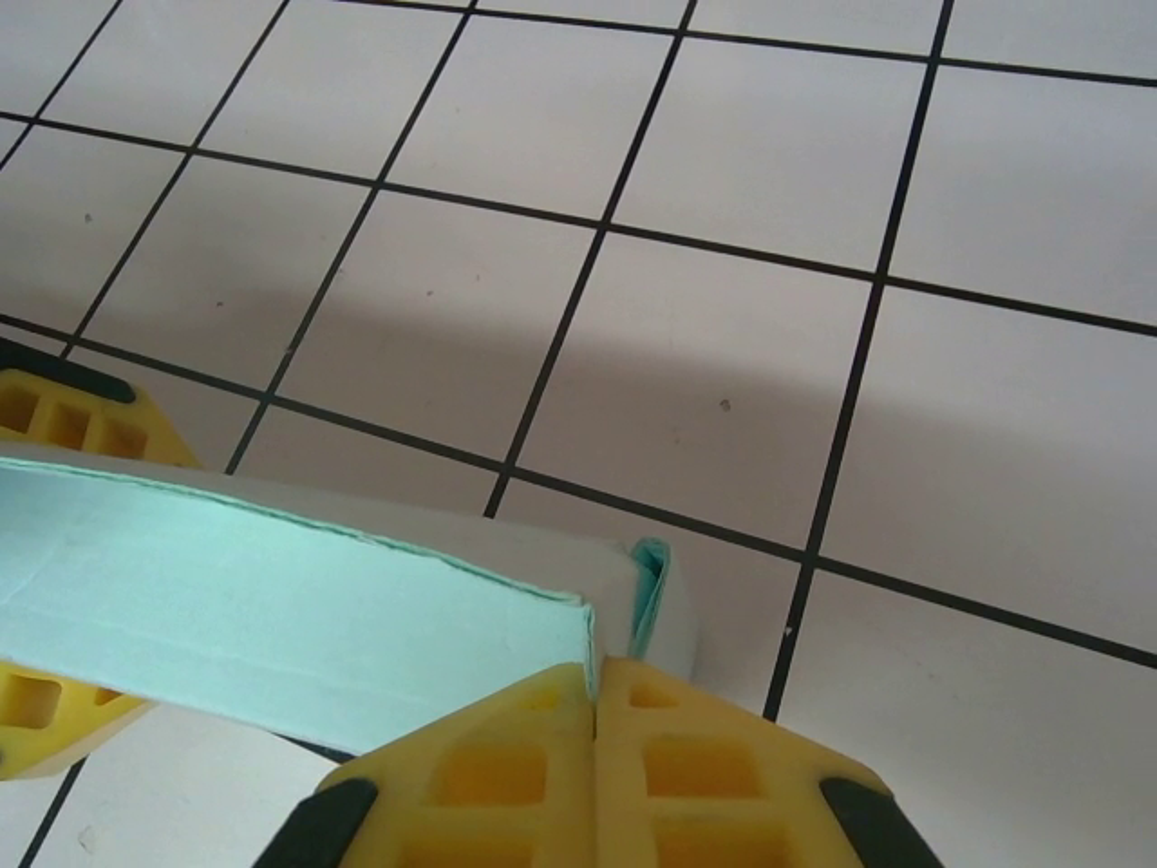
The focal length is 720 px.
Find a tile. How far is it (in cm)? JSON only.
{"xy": [772, 149], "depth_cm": 26.7}
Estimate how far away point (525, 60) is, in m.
0.306
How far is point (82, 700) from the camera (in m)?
0.153
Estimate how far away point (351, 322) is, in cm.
27.2
